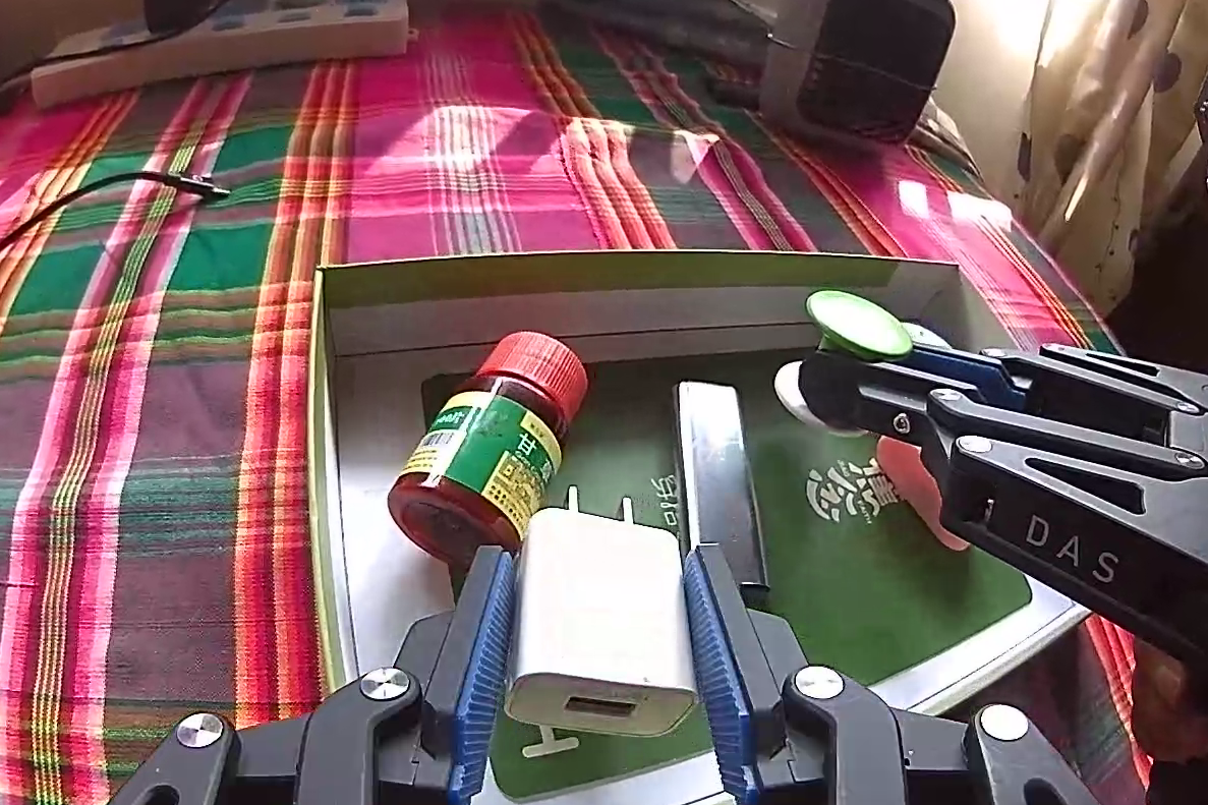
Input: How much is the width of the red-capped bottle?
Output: About 3.0 cm.
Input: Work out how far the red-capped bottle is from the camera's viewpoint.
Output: About 12.8 cm.
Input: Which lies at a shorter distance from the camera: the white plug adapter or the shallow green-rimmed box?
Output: The white plug adapter.
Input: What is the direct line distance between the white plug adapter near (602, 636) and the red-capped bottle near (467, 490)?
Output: About 4.3 cm.
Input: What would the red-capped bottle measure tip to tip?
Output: About 6.1 cm.
